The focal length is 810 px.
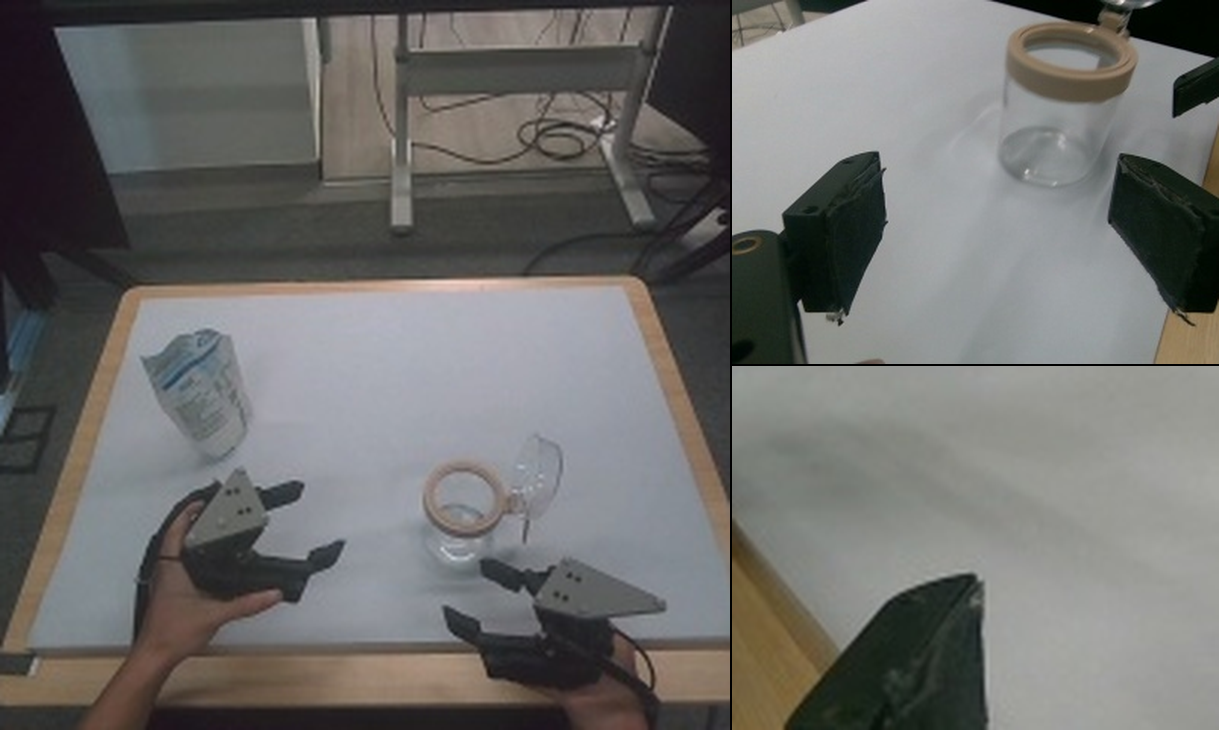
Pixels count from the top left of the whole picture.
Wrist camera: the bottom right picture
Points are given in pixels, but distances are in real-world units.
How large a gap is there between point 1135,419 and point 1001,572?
95 millimetres

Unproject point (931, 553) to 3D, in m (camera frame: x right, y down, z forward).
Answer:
(-0.013, 0.002, 0.274)

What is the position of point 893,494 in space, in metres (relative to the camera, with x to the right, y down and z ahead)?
(-0.028, -0.020, 0.310)

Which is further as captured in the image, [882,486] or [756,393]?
[756,393]

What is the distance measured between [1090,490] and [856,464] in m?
0.103

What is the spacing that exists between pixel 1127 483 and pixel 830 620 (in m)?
0.107

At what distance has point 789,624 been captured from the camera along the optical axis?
11.00 inches

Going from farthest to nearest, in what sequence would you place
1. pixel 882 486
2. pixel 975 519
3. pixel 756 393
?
1. pixel 756 393
2. pixel 882 486
3. pixel 975 519

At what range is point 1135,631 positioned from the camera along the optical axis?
0.219 metres

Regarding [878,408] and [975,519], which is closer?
[975,519]

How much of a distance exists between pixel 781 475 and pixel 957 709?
0.267m

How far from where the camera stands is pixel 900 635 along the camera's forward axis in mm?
88

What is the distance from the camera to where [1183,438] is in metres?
0.291

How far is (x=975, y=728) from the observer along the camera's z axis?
10.0 centimetres

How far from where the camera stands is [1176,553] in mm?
240

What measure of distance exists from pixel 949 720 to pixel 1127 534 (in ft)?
0.570

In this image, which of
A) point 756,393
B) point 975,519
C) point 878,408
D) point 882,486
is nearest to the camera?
point 975,519

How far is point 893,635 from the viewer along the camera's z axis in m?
0.089

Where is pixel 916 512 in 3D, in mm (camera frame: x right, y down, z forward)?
(-19, -12, 297)

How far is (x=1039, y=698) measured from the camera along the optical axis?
20.9cm

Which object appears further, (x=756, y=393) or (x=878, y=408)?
(x=756, y=393)

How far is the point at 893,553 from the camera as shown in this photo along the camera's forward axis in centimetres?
27.9

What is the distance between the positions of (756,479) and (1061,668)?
7.11 inches
